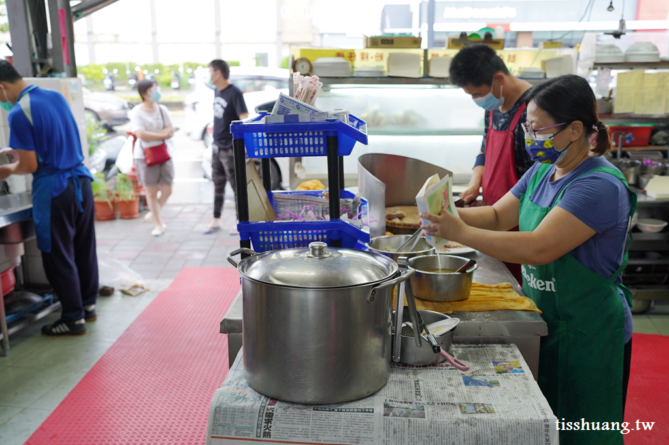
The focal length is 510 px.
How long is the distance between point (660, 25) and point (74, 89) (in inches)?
286

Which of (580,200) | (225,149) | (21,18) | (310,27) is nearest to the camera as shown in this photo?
(580,200)

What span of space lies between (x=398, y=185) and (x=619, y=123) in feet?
7.71

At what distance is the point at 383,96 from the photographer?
433 cm

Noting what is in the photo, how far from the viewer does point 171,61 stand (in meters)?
22.3

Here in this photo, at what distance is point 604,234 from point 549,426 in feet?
2.19

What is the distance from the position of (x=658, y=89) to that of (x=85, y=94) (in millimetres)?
10629

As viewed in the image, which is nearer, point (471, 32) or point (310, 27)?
point (471, 32)

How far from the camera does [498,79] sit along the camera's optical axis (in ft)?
9.12

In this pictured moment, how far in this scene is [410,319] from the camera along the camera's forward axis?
5.03ft

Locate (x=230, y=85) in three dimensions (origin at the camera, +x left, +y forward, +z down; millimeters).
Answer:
(1167, 5707, -1529)

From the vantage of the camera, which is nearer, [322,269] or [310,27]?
[322,269]

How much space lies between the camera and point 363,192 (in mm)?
2814

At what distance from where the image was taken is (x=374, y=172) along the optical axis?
3096mm

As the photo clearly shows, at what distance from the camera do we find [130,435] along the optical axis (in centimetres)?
254

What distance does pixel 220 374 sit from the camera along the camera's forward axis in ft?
10.4

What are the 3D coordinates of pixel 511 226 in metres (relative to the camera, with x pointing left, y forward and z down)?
(-0.75, 2.17, 0.02)

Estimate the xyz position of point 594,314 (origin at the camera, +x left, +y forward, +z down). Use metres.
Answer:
(-0.85, 1.66, 0.30)

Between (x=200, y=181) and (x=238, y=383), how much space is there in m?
8.21

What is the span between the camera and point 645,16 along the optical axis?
6613mm

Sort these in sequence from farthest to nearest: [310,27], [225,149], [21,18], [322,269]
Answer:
[310,27] > [225,149] > [21,18] > [322,269]

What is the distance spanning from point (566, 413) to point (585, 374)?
18 cm

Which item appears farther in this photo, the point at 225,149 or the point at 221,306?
the point at 225,149
